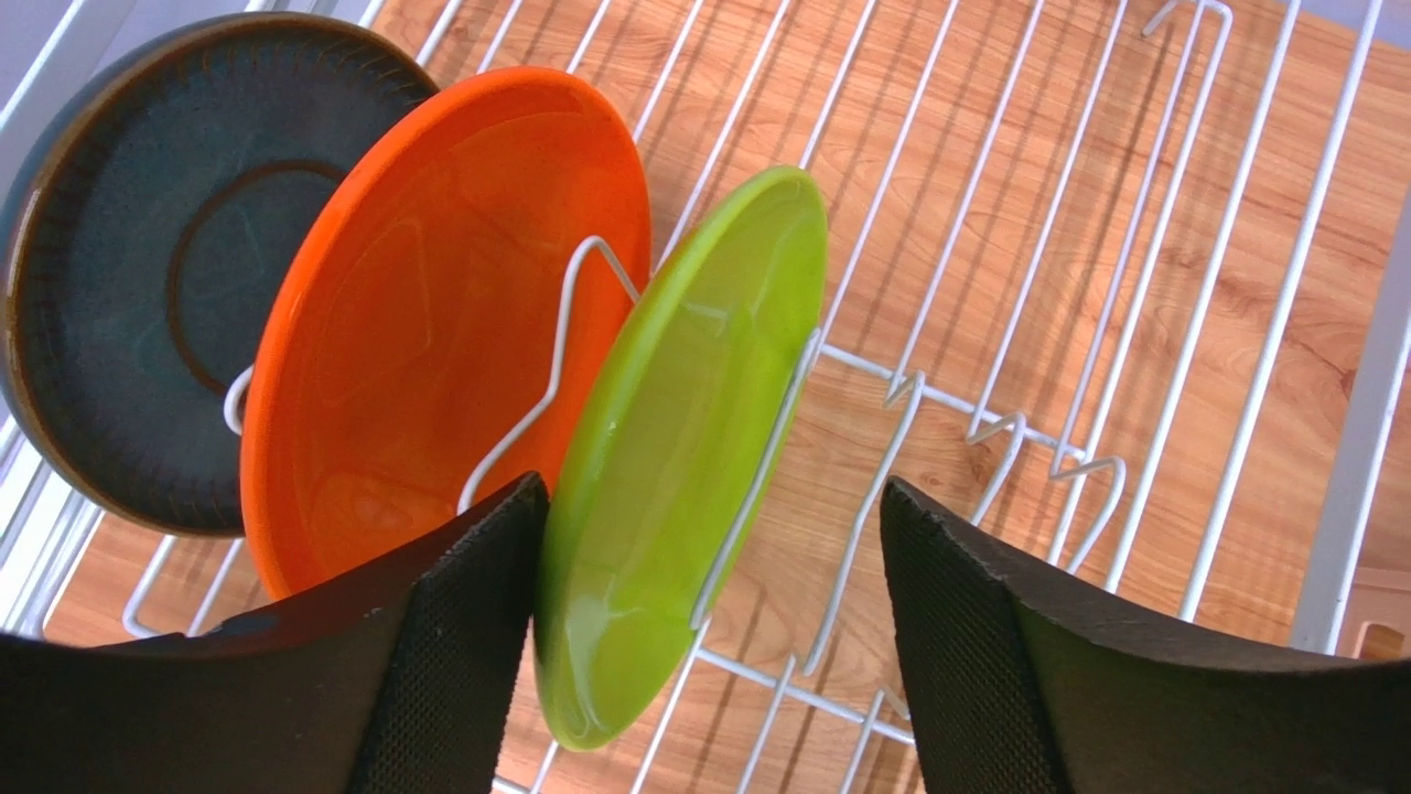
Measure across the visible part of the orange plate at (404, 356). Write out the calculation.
Real size ~ 12.0 cm
Edges: (247, 530), (604, 98)
Size in pixels = sqrt((604 - 247)**2 + (530 - 98)**2) = 560 px
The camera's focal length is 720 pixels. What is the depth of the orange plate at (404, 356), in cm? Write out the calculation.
Depth = focal length * real size / size in pixels = 720 * 12.0 / 560 = 15.4 cm
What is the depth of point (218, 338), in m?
0.173
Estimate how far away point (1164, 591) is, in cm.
26.8
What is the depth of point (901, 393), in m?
0.270
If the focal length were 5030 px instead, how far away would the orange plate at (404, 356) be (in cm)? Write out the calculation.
Depth = focal length * real size / size in pixels = 5030 * 12.0 / 560 = 107.8 cm
